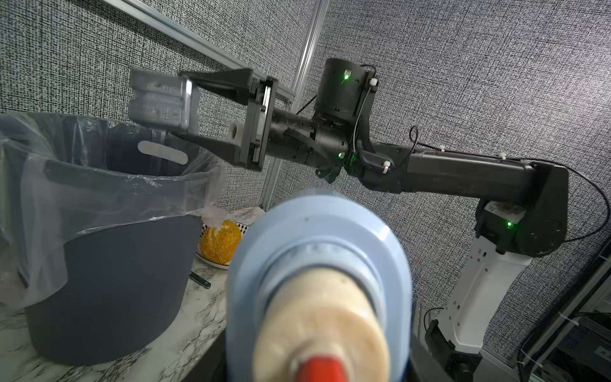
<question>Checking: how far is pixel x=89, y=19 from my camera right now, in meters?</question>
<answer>Around 0.377 meters.</answer>
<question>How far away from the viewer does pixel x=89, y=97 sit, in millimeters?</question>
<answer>Depth: 416 millimeters.</answer>
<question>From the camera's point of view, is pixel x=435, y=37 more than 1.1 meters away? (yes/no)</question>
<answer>no</answer>
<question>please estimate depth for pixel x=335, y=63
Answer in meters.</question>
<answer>Close to 0.236 meters.</answer>
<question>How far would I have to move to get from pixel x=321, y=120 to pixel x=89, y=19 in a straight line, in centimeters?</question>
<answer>I'd say 46.7 centimeters.</answer>
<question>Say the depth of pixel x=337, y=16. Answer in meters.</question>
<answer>0.761 meters.</answer>
